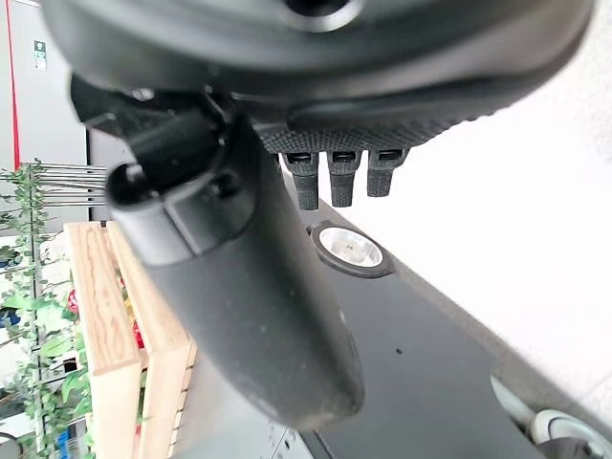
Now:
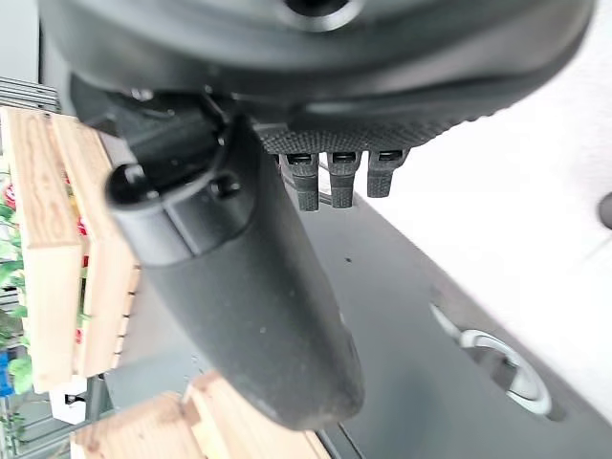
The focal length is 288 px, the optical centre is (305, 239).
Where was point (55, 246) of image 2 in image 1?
[118, 367]
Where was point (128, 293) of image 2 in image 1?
[182, 390]
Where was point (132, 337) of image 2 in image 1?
[185, 427]
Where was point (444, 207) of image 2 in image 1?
[490, 273]
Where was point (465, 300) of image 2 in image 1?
[531, 374]
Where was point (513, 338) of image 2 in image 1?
[592, 417]
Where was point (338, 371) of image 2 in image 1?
on the gripper
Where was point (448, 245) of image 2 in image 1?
[502, 313]
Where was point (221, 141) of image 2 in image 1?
on the gripper
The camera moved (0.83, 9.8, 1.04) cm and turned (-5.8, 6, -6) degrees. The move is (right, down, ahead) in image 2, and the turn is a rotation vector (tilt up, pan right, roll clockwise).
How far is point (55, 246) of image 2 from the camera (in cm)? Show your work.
Match in image 1: (118, 367)
Lens distortion: small
Corrected for the turn = (118, 367) rotated by (5.8, -6, 6) degrees = (68, 320)
Disparity in y = 320 - 246 = 74 px
Pixels from centre = 320 - 239 = 81 px
Depth = (focal length * move down - pixels from centre * move ahead) / disparity = (288 * 9.8 - 81 * 1.04) / 74 = (2822.4 - 84.24) / 74 = 2738.16 / 74 = 37.0 cm
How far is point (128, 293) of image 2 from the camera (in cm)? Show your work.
Match in image 1: (182, 390)
Lens distortion: small
Corrected for the turn = (182, 390) rotated by (5.8, -6, 6) degrees = (137, 346)
Disparity in y = 346 - 293 = 53 px
Pixels from centre = 346 - 239 = 107 px
Depth = (focal length * move down - pixels from centre * move ahead) / disparity = (288 * 9.8 - 107 * 1.04) / 53 = (2822.4 - 111.28) / 53 = 2711.12 / 53 = 51.2 cm
